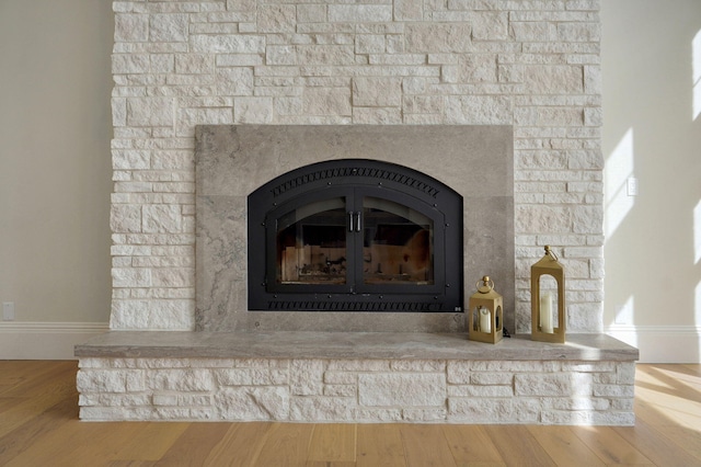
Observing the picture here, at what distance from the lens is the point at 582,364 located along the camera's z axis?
7.35 feet

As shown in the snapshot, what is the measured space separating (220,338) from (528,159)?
5.68 ft

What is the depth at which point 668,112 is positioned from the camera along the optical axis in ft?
10.1

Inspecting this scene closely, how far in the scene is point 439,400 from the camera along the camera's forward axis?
2244 mm

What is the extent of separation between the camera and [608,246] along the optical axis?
3.10 meters

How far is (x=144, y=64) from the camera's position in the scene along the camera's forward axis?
2648mm

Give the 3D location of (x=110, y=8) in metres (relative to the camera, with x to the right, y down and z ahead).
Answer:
(-1.44, -1.35, 3.12)

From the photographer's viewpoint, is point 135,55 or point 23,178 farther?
point 23,178

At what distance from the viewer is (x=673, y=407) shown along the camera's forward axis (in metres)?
2.41

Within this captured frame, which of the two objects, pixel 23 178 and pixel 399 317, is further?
pixel 23 178

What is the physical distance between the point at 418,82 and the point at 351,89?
1.12ft

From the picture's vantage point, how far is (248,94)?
263cm

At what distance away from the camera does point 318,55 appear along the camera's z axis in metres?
2.62

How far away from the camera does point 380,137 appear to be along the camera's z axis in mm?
2607

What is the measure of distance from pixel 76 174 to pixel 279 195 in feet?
4.57

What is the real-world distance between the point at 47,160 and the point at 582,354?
3.11 meters

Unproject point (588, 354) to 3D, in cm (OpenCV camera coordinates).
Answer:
(101, 51, 221)

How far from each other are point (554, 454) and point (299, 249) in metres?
1.48

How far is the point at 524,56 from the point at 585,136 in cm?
50

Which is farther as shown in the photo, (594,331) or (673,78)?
(673,78)

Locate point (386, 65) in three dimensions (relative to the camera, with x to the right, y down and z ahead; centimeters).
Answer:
(18, -84, 261)
